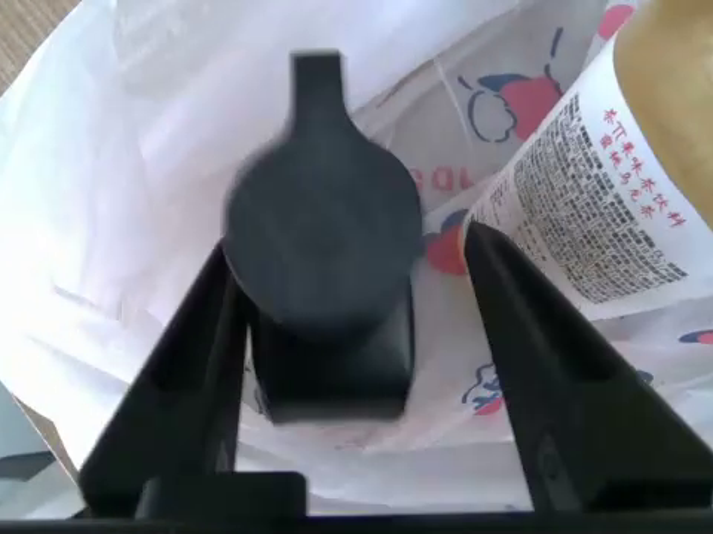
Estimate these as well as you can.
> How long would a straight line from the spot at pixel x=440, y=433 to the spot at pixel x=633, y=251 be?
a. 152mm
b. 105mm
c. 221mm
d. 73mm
b
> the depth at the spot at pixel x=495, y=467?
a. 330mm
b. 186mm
b
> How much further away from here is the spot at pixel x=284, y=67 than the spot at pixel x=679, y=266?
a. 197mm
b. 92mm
b
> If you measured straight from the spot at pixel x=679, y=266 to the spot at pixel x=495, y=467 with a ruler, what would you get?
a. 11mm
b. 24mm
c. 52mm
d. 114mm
d
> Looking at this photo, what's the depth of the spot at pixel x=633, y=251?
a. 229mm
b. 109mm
b
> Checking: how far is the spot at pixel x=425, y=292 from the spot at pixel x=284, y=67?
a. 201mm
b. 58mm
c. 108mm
c
